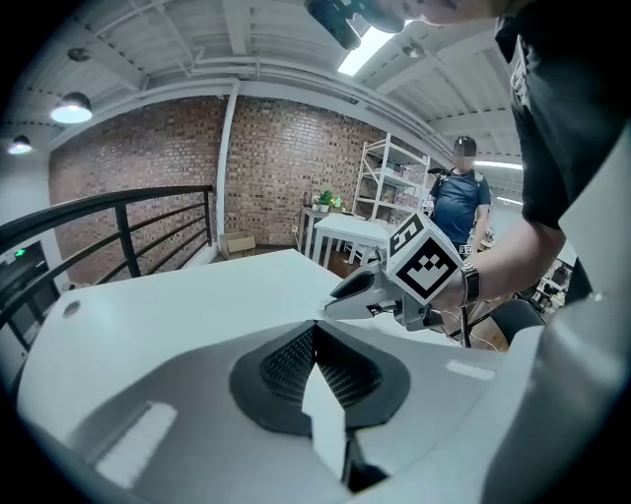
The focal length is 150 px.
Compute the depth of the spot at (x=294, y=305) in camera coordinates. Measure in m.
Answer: 0.30 m.
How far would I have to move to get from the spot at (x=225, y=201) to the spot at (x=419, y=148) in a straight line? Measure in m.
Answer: 3.88 m.
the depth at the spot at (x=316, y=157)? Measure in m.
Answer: 2.06 m.
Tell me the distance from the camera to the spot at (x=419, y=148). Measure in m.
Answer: 2.46 m.
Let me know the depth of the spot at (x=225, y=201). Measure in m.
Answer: 1.91 m.
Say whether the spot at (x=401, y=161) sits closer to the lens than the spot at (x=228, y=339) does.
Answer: No.
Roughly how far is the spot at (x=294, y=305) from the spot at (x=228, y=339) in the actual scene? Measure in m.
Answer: 0.14 m.
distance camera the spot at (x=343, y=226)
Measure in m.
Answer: 1.15 m.
